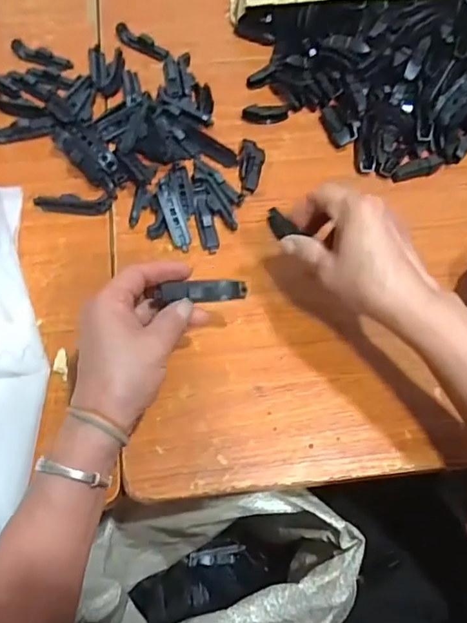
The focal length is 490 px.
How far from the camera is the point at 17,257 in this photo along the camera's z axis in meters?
0.474

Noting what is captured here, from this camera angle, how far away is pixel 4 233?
47.9 centimetres

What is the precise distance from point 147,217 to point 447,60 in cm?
36.8

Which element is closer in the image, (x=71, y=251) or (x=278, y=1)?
(x=71, y=251)

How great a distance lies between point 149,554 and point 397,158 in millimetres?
520

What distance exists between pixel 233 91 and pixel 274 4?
0.337ft

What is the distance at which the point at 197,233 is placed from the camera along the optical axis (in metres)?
0.501

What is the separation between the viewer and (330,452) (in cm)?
40.8

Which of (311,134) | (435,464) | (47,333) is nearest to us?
(435,464)

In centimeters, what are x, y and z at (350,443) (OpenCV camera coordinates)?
(9.9, 11.3, 41.2)

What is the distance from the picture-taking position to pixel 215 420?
41.4cm

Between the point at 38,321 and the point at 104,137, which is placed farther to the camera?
the point at 104,137

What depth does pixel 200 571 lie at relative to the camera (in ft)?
1.966

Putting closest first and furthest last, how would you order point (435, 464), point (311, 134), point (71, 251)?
point (435, 464)
point (71, 251)
point (311, 134)

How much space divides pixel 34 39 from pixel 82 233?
0.950 feet

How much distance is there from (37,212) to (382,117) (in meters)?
0.385

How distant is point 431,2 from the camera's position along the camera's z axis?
569 mm

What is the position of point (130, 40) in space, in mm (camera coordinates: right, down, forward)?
(-125, -323, 617)

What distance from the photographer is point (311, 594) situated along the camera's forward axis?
1.375 ft

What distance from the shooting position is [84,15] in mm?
647

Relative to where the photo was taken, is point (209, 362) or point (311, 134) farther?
point (311, 134)

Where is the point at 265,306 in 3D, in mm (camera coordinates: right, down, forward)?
(30, -4, 466)

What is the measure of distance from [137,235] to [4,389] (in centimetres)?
19.5
